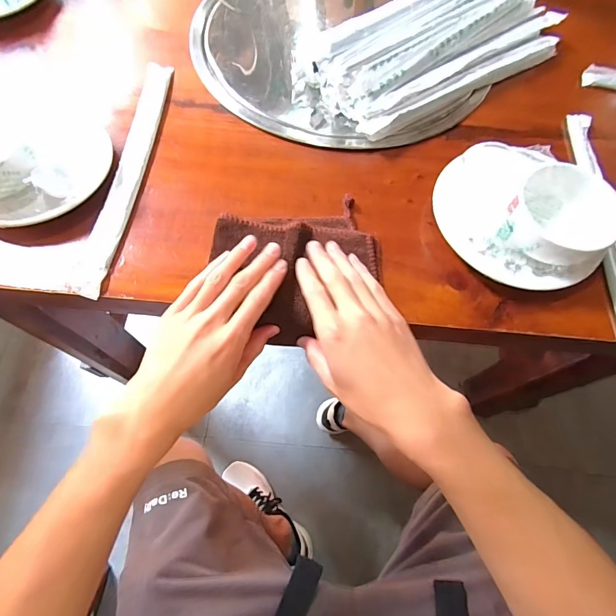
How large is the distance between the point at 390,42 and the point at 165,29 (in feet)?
1.13

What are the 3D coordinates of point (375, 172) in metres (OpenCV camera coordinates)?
(0.072, -0.145, 0.410)

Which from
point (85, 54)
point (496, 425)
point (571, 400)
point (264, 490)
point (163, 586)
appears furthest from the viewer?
point (571, 400)

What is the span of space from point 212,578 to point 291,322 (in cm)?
29.6

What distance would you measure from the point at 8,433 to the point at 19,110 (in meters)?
0.86

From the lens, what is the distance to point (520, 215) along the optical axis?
335mm

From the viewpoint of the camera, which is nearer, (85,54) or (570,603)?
(570,603)

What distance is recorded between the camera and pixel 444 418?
0.26 meters

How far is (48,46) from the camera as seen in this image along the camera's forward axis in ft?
1.65

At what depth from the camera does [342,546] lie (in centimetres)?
89.2

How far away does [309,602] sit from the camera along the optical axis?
0.42 m

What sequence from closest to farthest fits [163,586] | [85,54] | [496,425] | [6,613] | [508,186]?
[6,613] < [508,186] < [163,586] < [85,54] < [496,425]

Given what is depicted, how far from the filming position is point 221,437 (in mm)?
976

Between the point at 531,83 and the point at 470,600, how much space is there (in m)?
0.62

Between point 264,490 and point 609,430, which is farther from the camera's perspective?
point 609,430

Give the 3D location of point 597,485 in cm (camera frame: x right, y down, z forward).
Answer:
(70.8, 43.4, 93.8)

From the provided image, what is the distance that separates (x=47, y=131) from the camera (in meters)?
0.51

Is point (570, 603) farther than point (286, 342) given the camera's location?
No

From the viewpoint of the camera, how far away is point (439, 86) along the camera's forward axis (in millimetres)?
423

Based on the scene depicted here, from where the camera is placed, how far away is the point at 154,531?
461 millimetres

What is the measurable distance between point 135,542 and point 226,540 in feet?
0.36

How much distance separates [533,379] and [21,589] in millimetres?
813

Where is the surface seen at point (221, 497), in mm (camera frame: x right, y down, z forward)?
(-121, 265, 536)
